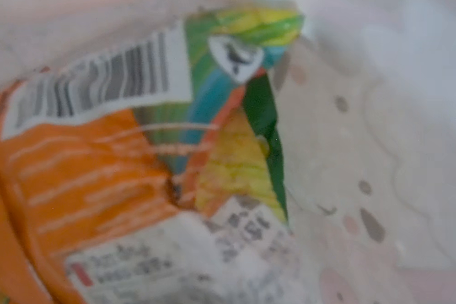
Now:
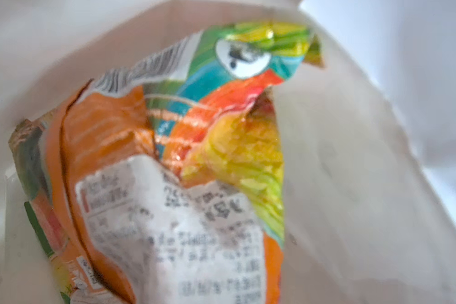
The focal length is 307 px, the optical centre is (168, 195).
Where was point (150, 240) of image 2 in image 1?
moved
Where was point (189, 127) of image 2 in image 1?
moved
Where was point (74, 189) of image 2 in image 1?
moved
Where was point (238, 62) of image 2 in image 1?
moved
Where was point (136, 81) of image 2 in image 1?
moved
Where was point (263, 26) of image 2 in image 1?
moved
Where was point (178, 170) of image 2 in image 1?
moved
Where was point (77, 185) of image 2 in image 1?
moved
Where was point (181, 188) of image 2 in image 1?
moved
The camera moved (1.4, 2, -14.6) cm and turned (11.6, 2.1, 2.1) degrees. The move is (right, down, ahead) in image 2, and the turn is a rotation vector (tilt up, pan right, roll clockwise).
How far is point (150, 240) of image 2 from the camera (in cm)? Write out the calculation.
Same point in image 1: it moved, so can't triangulate
Depth: about 5.5 cm
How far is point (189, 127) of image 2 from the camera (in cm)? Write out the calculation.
Same point in image 1: it moved, so can't triangulate
Depth: about 6.3 cm
